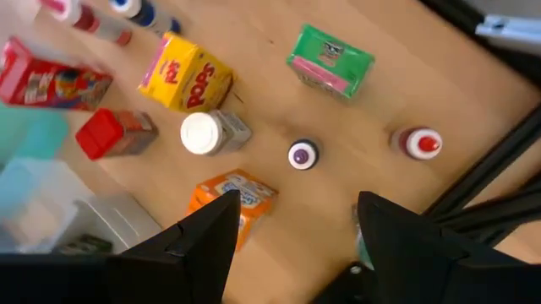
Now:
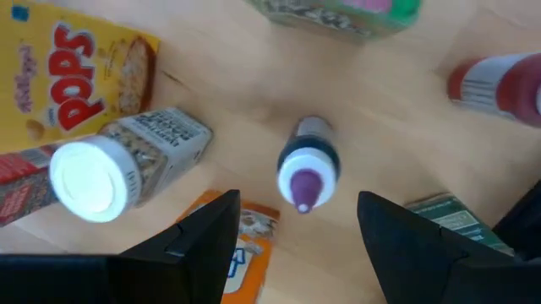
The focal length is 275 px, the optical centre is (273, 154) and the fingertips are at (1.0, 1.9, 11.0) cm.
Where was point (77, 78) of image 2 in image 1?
[201, 85]
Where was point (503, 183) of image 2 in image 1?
[414, 201]
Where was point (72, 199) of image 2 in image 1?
[187, 139]
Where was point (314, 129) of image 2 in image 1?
[311, 139]
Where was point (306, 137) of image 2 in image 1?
[306, 139]
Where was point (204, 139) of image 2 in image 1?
[248, 135]
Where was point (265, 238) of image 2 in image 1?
[269, 199]
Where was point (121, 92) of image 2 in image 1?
[212, 97]
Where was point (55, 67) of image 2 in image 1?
[197, 78]
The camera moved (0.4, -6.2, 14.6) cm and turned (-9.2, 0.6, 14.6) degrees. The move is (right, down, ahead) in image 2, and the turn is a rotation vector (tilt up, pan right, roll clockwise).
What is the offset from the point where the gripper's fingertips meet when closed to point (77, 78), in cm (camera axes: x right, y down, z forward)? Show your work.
Match in image 1: (201, 85)
Lens distortion: small
Without the rotation = (201, 85) rotated by (9.2, -0.6, -14.6) degrees = (173, 58)
Parallax in x = 173 - 77 = 96 px
Pixels from centre = 173 - 273 = -100 px
Depth = (focal length * move right - pixels from centre * move ahead) / parallax = (275 * 0.4 - (-100) * 14.6) / 96 = (110 - (-1460)) / 96 = 1570 / 96 = 16.4 cm
Right of the camera = (x - centre x) * depth / focal length = (77 - 273) * 16.4 / 275 = -11.7 cm
Down from the camera = (y - centre y) * depth / focal length = (78 - 154) * 16.4 / 275 = -4.5 cm
Offset = (right, down, depth) - fingertips = (-11.7, -4.5, 16.4) - (1.0, 1.9, 11.0) = (-12.7, -6.4, 5.4) cm
Would the fingertips close on that exact spot? no
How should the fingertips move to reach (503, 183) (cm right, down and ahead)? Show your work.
Match in image 1: (414, 201)
Lens distortion: small
Without the rotation = (414, 201) rotated by (9.2, -0.6, -14.6) degrees = (411, 121)
Parallax in x = 411 - 503 = -92 px
Pixels from centre = 411 - 273 = 138 px
Depth = (focal length * move right - pixels from centre * move ahead) / parallax = (275 * 0.4 - 138 * 14.6) / (-92) = (110 - 2014.8) / (-92) = -1904.8 / (-92) = 20.7 cm
Right of the camera ≈ 17.6 cm
Down from the camera ≈ 2.2 cm
Offset = (right, down, depth) - fingertips = (17.6, 2.2, 20.7) - (1.0, 1.9, 11.0) = (16.6, 0.3, 9.7) cm
Would the fingertips close on that exact spot? no
